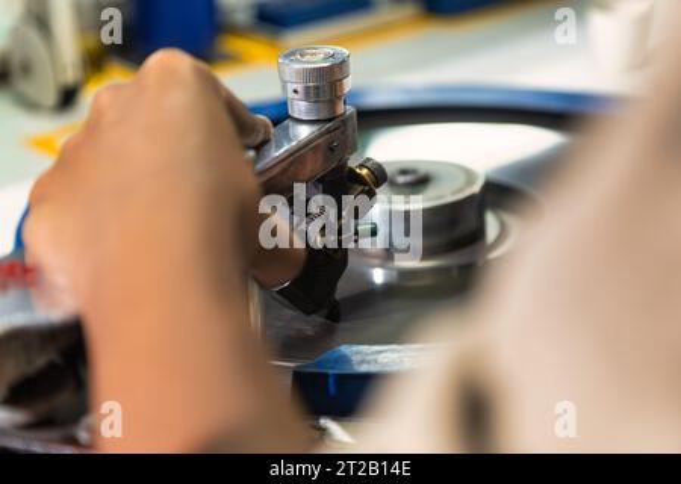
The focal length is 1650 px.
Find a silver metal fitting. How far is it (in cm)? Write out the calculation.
Location: (315, 80)
Edges: (314, 46), (317, 120)
Size in pixels = sqrt((317 - 314)**2 + (120 - 46)**2) = 74 px
True size ~ 3.1 cm
Depth = focal length * true size / size in pixels = 1650 * 3.1 / 74 = 69.1 cm
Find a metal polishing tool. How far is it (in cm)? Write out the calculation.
Location: (317, 164)
Edges: (314, 46), (326, 318)
Size in pixels = sqrt((326 - 314)**2 + (318 - 46)**2) = 272 px
True size ~ 11.4 cm
Depth = focal length * true size / size in pixels = 1650 * 11.4 / 272 = 69.2 cm
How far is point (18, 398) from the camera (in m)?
0.623
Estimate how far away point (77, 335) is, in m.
0.606
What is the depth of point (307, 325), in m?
0.769
